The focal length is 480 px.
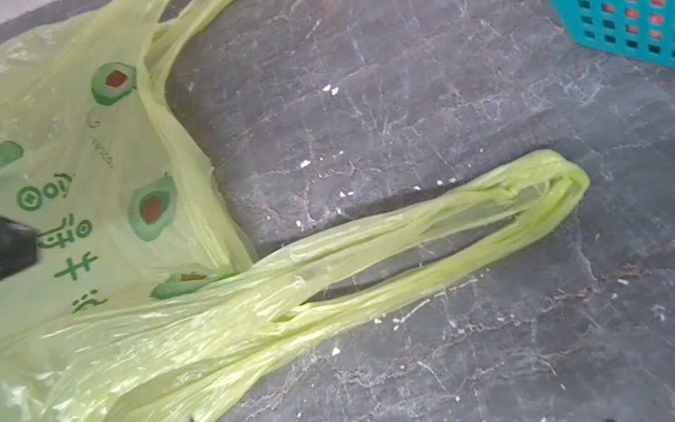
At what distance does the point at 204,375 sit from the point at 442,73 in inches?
8.00

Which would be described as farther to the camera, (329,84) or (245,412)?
(329,84)

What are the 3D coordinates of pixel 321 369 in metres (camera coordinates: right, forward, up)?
(-0.007, 0.256, -0.076)

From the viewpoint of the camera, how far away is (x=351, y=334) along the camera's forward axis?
254mm

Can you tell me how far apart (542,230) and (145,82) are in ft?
0.929

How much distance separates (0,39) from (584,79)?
24.83 inches

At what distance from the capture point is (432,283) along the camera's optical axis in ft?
0.788

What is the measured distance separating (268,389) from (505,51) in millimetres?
222

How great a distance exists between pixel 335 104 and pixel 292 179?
55 mm

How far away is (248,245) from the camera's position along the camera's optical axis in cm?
30.0

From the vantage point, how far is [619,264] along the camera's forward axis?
0.202 m

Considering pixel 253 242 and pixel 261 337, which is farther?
pixel 253 242

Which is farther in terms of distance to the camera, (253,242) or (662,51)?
(253,242)

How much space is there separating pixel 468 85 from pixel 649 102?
0.098 m

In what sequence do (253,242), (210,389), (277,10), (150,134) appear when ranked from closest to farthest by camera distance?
(210,389), (253,242), (150,134), (277,10)

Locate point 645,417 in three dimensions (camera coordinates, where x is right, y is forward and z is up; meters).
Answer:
(0.124, 0.180, -0.078)

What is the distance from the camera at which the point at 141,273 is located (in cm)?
29.4

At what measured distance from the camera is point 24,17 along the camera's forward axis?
1.919 ft

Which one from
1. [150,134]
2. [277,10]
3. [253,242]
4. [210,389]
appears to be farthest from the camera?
[277,10]

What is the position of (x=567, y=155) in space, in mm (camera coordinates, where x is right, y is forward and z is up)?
(119, 230, 27)

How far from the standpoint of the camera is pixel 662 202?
201mm

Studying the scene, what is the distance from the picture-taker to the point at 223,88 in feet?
1.225

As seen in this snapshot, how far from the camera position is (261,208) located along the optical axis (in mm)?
314
